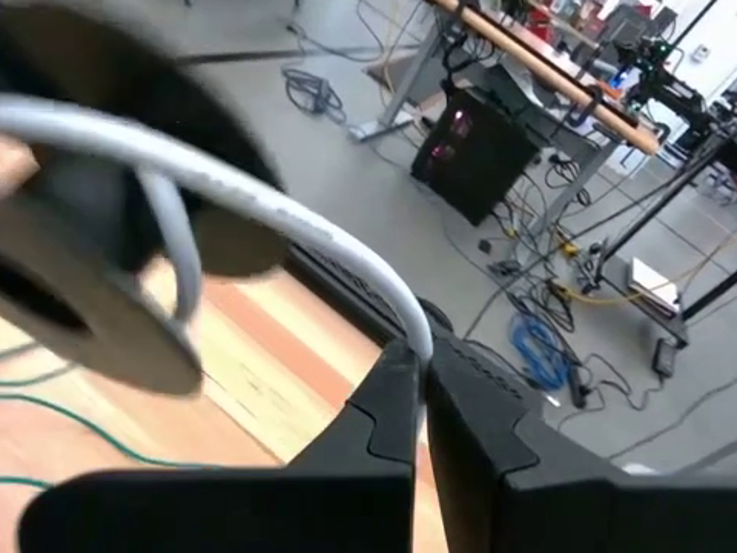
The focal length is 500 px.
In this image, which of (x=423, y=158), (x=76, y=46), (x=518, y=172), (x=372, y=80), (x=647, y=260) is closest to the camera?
(x=76, y=46)

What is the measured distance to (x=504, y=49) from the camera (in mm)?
2001

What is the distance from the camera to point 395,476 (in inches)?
1.38

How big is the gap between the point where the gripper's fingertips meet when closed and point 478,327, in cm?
180.1

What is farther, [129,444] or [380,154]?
[380,154]

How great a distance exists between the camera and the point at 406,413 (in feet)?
0.235

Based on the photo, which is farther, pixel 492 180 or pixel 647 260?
pixel 647 260

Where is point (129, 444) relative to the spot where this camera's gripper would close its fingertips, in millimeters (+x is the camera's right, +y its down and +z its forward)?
(-142, 73, 162)

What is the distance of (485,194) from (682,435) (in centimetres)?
133.9

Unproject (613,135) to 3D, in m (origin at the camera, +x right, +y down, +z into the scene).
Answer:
(1.038, -0.595, 2.077)

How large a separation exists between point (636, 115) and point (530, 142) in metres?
0.440

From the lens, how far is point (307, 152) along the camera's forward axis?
2.169 metres

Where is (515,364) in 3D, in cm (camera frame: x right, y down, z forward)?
(53.4, 32.1, 179.4)

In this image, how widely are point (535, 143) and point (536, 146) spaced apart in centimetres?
1.5

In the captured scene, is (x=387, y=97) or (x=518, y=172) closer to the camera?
(x=518, y=172)

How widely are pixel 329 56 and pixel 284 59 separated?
1.492 feet

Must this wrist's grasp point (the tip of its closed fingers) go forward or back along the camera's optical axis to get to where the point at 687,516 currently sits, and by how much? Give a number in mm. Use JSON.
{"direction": "back", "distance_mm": 74}

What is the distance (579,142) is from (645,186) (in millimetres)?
1485

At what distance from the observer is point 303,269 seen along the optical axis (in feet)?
1.392

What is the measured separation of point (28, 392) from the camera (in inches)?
10.43

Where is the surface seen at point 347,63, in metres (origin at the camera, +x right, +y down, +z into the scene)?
(-0.133, -1.380, 3.220)

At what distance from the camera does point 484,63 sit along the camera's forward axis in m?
2.340

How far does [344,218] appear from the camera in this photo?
195.6 centimetres

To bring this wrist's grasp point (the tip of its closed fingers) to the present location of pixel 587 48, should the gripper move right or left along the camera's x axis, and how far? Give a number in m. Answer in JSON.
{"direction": "right", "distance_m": 0.907}

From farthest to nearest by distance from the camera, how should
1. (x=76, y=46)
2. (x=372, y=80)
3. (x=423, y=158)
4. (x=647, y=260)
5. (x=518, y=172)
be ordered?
(x=372, y=80)
(x=647, y=260)
(x=423, y=158)
(x=518, y=172)
(x=76, y=46)

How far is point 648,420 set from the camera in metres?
1.954

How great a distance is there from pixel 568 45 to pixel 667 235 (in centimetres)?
202.0
